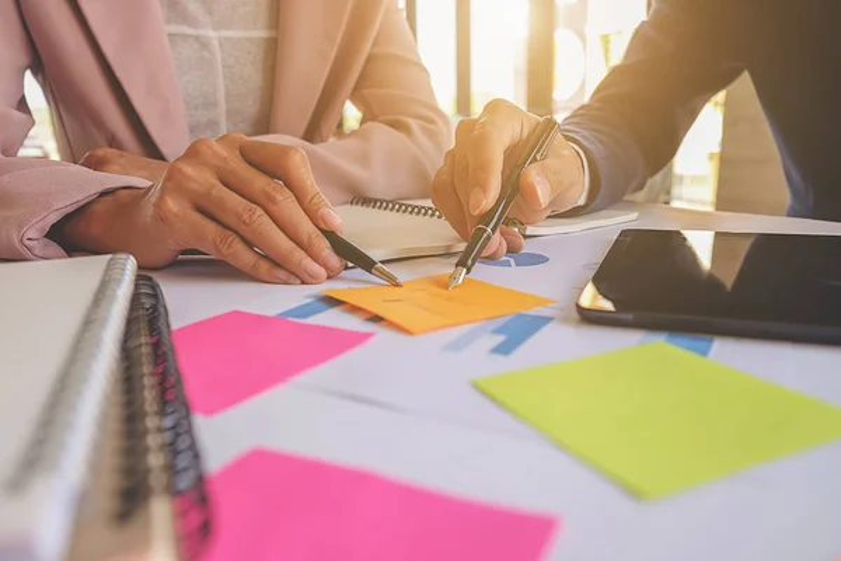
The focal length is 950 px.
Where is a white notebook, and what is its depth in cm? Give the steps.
Position in the image: (435, 232)
Endpoints: (345, 229), (637, 215)
Span in pixels = sqrt((637 - 345)^2 + (229 - 215)^2) = 292 px
True span ≈ 17.7 cm
Depth = focal length * true span / span in pixels = 950 * 17.7 / 292 = 57.6 cm
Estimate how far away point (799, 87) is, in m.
0.758
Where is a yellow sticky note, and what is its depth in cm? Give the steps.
Position in the image: (436, 303)
Endpoints: (324, 292), (551, 300)
Span in pixels = sqrt((551 - 324)^2 + (300 - 292)^2) = 227 px
True span ≈ 10.2 cm
Depth = focal length * true span / span in pixels = 950 * 10.2 / 227 = 42.7 cm
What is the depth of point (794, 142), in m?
0.786
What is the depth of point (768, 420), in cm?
30.9
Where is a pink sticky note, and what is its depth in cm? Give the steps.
Position in the image: (251, 355)
Endpoints: (181, 369), (372, 334)
Span in pixels = sqrt((372 - 181)^2 + (369 - 334)^2) = 194 px
True span ≈ 7.6 cm
Depth = focal length * true span / span in pixels = 950 * 7.6 / 194 = 37.2 cm
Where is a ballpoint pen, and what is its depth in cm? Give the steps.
Position in the image: (344, 254)
Endpoints: (184, 251), (400, 282)
Span in pixels = sqrt((400 - 184)^2 + (282 - 251)^2) = 218 px
True span ≈ 10.7 cm
Depth = focal length * true span / span in pixels = 950 * 10.7 / 218 = 46.6 cm
